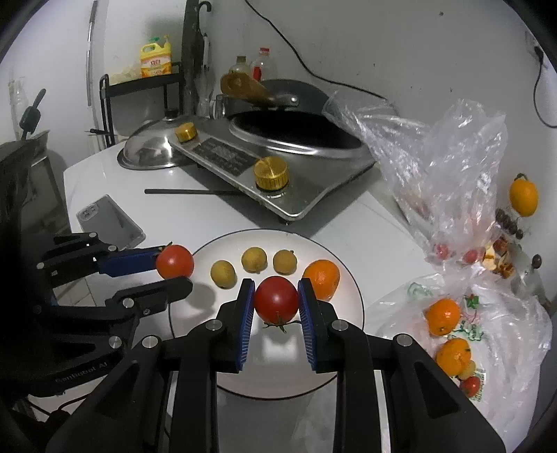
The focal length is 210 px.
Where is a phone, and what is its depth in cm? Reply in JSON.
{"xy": [110, 222], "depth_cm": 25.4}
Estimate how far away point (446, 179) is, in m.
0.239
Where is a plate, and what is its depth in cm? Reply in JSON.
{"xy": [335, 313], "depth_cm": 9.0}
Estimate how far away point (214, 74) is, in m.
0.746
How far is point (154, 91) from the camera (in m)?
0.796
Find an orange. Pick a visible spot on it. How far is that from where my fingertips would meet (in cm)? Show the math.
Where the fingertips would meet: at (276, 287), depth ~ 12.9 cm
Orange: at (322, 275), depth ~ 19.1 cm
Ahead = object depth - fingertip depth = 19.1 - 12.9 = 6.2 cm
Right of the fingertips ~ 4.2 cm
Down from the fingertips ~ 0.7 cm
Distance = sqrt(ahead**2 + right**2 + down**2) = sqrt(6.2**2 + 4.2**2 + 0.7**2) = 7.5 cm
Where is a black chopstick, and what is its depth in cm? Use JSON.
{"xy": [191, 191], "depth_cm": 33.9}
